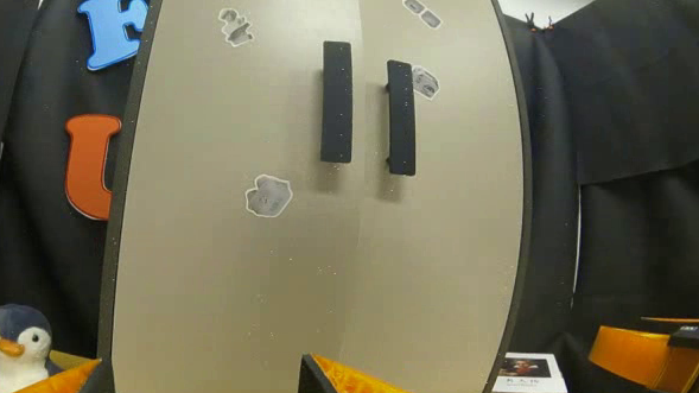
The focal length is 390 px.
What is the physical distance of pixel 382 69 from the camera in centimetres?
40.9

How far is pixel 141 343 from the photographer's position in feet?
1.001

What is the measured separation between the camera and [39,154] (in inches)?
26.74

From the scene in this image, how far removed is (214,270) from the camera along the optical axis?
0.333 metres

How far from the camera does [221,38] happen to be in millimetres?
365

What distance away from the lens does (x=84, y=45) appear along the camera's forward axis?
77.9 cm

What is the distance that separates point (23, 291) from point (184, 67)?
778 millimetres

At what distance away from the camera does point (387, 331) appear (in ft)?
1.239

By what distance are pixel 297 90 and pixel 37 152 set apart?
0.747 metres

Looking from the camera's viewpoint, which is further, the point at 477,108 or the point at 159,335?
the point at 477,108

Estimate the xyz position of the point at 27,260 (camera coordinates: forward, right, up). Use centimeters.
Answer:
(65.3, -74.9, -18.7)

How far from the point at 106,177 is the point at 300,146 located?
2.101 ft

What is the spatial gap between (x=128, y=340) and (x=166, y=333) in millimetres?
42

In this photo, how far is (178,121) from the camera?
0.341 meters

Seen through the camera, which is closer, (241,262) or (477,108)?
(241,262)

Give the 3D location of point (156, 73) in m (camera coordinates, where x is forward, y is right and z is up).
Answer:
(0.342, -0.194, 0.152)

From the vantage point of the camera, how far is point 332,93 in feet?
1.228

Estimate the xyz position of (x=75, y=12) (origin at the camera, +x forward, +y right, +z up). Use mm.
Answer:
(783, -752, 649)

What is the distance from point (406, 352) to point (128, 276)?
30.5cm

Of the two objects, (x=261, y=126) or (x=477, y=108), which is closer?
(x=261, y=126)

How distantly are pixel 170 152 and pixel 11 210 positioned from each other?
0.687 meters
